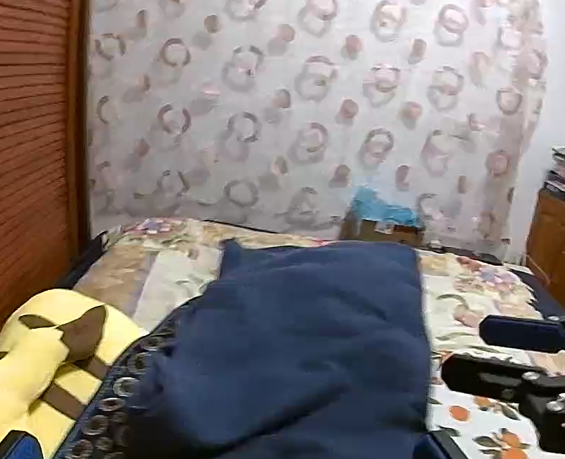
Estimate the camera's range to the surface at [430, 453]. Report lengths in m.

0.09 meters.

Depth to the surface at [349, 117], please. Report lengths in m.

1.93 meters.

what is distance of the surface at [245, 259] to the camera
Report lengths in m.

0.34 meters.

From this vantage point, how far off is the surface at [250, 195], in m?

2.03 meters.

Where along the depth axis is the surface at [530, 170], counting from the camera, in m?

1.98 meters.

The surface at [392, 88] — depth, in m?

1.90 meters.

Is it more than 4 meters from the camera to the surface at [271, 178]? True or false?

False.

